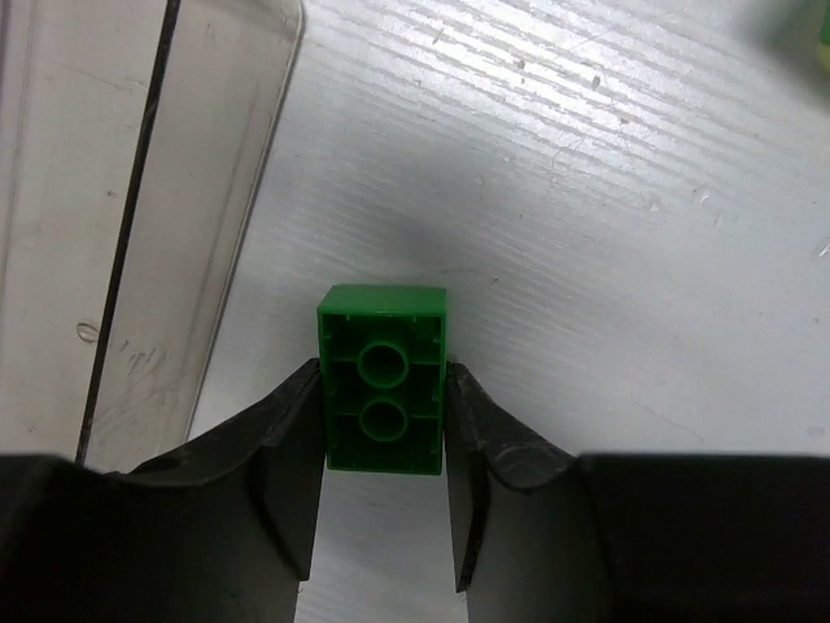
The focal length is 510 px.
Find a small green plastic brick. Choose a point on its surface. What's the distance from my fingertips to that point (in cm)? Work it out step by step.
Where the fingertips would meet: at (387, 373), depth ≈ 14.9 cm
Small green plastic brick: at (381, 331), depth ≈ 13.2 cm
Forward = object depth - fingertip depth = 13.2 - 14.9 = -1.7 cm
Right of the fingertips ≈ -0.1 cm
Down from the fingertips ≈ -1.3 cm
Straight-line distance = √(forward² + right² + down²) = √((-1.7)² + (-0.1)² + (-1.3)²) = 2.1 cm
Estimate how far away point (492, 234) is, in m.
0.138
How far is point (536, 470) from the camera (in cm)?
7.2
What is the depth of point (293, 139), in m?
0.135
